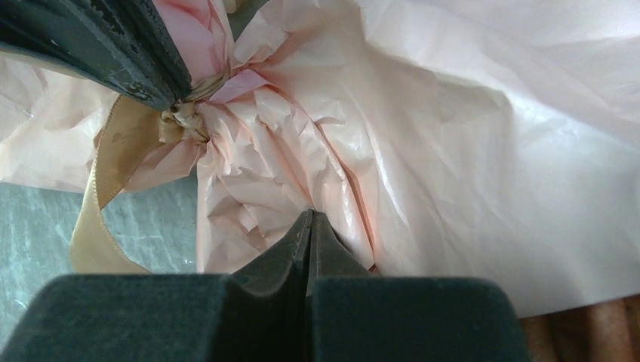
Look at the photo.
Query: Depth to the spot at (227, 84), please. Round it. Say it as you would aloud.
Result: Twelve centimetres
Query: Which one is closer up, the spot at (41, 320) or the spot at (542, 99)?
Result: The spot at (41, 320)
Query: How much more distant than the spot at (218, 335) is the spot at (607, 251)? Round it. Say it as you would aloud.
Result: Six centimetres
